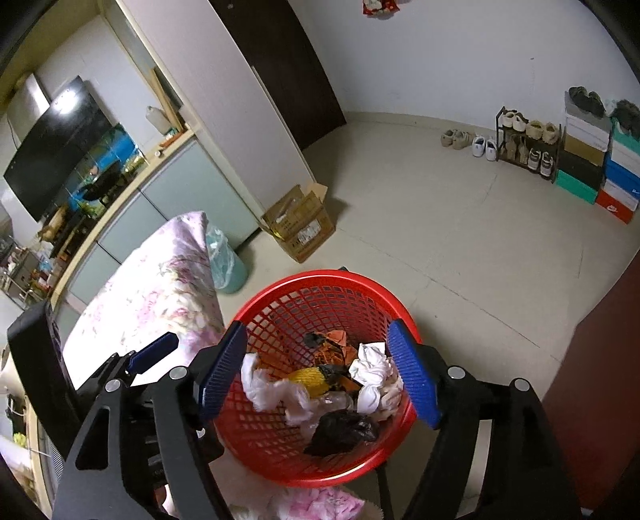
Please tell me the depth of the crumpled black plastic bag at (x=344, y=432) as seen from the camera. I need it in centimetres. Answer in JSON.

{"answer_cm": 18.8}

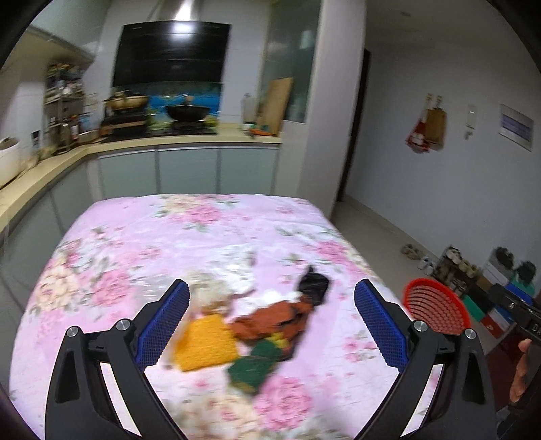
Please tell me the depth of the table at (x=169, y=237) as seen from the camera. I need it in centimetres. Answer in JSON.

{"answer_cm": 38.0}

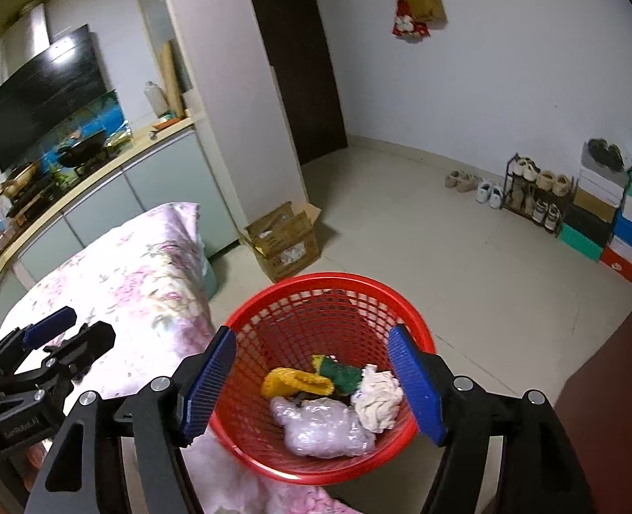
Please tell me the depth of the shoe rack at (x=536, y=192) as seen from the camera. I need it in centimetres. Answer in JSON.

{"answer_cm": 107.7}

